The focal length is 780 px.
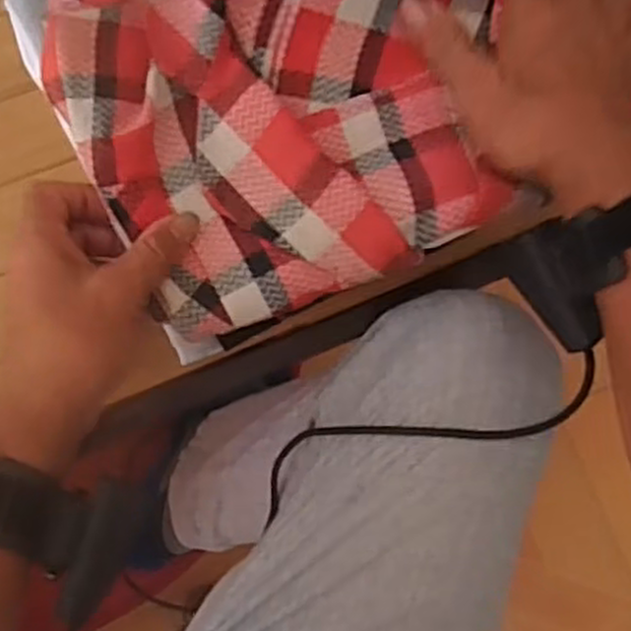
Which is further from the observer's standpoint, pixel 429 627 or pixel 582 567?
pixel 582 567

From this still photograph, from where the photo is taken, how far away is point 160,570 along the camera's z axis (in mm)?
752

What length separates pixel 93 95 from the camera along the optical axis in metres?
0.391

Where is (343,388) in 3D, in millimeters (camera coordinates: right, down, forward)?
(16, 46, 487)

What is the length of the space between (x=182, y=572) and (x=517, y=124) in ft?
1.760

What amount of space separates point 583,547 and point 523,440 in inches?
20.66

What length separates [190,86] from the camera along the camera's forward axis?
16.43 inches

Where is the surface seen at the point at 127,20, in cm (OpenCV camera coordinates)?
(-9.6, -14.6, 40.5)

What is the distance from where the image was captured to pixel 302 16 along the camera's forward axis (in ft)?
1.409

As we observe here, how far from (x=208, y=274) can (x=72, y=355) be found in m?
0.096

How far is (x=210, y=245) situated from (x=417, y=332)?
137 millimetres

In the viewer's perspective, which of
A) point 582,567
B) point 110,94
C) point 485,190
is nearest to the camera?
point 110,94

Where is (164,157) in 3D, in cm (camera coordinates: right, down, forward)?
(-8.0, -8.1, 41.7)

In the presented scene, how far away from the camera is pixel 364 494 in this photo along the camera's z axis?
448 mm

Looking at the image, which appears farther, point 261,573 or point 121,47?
point 261,573

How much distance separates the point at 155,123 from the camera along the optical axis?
41.3 centimetres

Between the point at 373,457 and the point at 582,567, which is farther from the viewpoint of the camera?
the point at 582,567

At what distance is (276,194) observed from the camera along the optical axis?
0.415m

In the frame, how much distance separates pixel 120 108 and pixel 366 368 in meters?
0.205

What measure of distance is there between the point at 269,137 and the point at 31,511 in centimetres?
22.0

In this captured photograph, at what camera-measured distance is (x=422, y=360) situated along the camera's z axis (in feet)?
1.508

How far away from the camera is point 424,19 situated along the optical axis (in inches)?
17.51

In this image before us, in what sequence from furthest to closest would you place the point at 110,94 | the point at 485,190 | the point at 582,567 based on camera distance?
the point at 582,567 → the point at 485,190 → the point at 110,94
